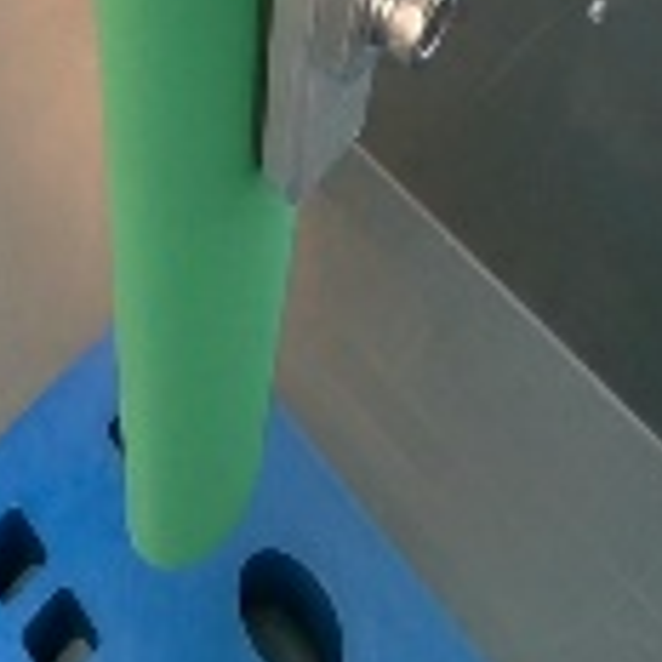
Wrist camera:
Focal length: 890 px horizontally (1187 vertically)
**Question:** How do the spot at pixel (71, 116) and the spot at pixel (242, 470) compare, which is closer to the camera?
(a) the spot at pixel (71, 116) (b) the spot at pixel (242, 470)
**Answer:** b

**Question:** Has the spot at pixel (88, 282) got more than 0.2 meters of space between it and the camera?
(a) Yes (b) No
**Answer:** a

**Question:** Kindly provide the distance between the spot at pixel (71, 116) and the spot at pixel (242, 470).
(a) 0.326 meters (b) 0.563 meters
**Answer:** a

**Question:** Estimate the camera's range to the spot at pixel (447, 214).
(a) 0.477 meters (b) 0.237 meters
**Answer:** a

**Question:** So is the spot at pixel (590, 191) further from the camera than 0.2 meters, would you say?
(a) Yes (b) No
**Answer:** a

**Question:** How far is the spot at pixel (647, 527) from the spot at pixel (590, 191)?
(a) 0.058 meters (b) 0.116 meters
**Answer:** b

